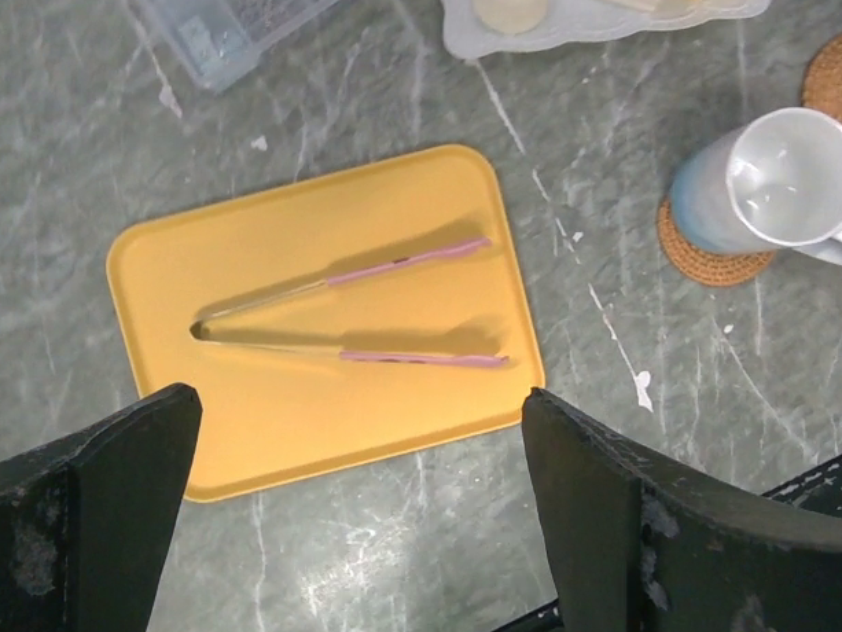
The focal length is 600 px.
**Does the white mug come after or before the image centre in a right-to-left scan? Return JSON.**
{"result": "before"}

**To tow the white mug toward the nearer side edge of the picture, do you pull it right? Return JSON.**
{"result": "yes"}

